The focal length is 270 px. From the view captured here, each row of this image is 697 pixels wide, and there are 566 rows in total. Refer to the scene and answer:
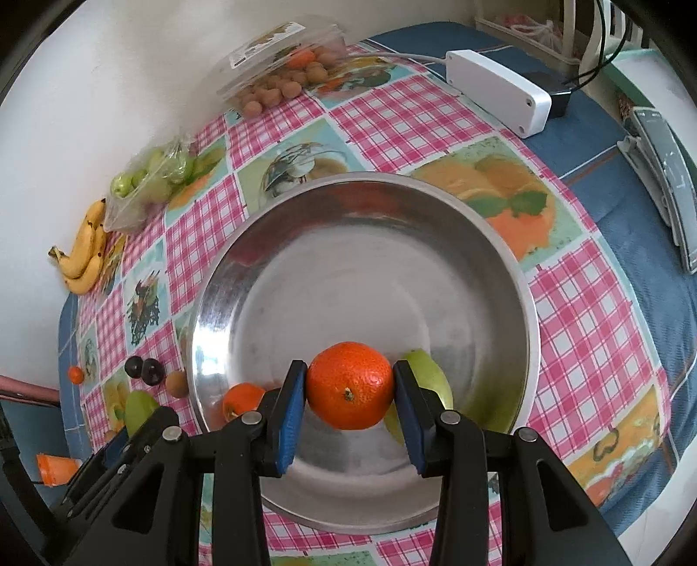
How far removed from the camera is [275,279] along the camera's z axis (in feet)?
0.66

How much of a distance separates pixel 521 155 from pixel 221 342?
29.2cm

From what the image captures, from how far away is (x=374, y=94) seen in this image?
0.739 feet

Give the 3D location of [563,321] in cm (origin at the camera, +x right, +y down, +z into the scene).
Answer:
(14.0, 1.4, 13.1)

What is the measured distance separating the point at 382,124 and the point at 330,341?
0.20 metres

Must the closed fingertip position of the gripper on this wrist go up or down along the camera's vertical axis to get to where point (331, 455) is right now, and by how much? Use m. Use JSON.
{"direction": "down", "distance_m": 0.069}

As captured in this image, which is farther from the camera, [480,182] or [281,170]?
[281,170]

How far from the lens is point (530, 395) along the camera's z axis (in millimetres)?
104

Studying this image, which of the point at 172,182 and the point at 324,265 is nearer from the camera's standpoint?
the point at 324,265

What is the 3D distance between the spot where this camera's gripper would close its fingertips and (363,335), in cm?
4.6

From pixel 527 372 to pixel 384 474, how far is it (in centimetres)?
10.6

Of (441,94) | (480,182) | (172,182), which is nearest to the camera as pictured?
(480,182)

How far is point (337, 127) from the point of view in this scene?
0.23 metres

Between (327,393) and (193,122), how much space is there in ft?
1.54

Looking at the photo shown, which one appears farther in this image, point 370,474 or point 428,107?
point 428,107

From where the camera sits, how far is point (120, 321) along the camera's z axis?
11.00 inches

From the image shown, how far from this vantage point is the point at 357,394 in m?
0.10

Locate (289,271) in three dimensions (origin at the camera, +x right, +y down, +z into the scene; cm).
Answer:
(-4.5, -2.2, 20.0)

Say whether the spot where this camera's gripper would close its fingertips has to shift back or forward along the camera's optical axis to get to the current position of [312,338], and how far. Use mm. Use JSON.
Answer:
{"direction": "forward", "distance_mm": 54}

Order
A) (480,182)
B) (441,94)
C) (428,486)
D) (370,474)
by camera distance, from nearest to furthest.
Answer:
(428,486) < (370,474) < (480,182) < (441,94)

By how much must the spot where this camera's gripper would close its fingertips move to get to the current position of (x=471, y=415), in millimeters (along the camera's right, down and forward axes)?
(72, 32, 6)

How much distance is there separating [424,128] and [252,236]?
0.584ft

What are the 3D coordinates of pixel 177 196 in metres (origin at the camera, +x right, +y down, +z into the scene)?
(-0.228, -0.138, 0.288)

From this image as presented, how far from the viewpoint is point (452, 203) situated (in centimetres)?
14.1

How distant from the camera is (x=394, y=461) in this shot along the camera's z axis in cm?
14.4

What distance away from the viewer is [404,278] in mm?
172

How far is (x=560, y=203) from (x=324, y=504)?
0.27 m
